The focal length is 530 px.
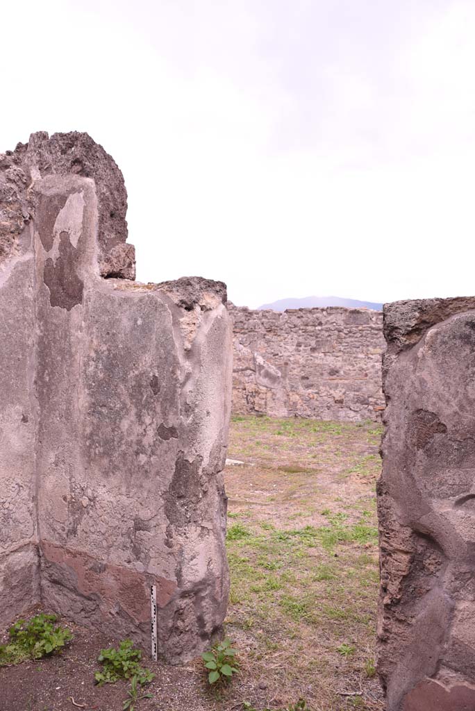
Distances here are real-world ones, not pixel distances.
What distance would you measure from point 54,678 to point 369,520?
3265mm

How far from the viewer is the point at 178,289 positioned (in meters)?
2.63

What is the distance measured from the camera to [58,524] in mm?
3014

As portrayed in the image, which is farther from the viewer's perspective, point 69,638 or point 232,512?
point 232,512

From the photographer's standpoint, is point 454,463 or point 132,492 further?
point 132,492

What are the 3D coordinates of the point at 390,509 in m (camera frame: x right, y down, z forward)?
(0.63, 0.64, 2.19)

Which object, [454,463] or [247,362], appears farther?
[247,362]

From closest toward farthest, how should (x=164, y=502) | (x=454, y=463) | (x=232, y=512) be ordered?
(x=454, y=463) → (x=164, y=502) → (x=232, y=512)

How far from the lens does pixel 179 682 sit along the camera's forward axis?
251 centimetres

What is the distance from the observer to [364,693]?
8.28ft

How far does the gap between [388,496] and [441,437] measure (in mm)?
338

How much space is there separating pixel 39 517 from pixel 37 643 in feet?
2.20

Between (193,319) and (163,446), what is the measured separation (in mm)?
646

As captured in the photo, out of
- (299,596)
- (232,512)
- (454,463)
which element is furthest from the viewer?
(232,512)

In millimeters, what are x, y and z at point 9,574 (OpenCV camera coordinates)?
(-1269, 1218, 2941)

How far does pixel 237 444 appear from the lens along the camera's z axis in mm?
8742

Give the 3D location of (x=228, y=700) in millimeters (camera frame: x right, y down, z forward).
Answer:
(-43, 1584, 2430)

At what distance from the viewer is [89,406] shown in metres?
2.85

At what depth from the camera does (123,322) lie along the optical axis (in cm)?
273

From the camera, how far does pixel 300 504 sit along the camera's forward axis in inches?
216

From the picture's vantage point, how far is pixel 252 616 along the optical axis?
3.24m

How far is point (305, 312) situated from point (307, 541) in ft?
24.9

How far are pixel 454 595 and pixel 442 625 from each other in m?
0.13
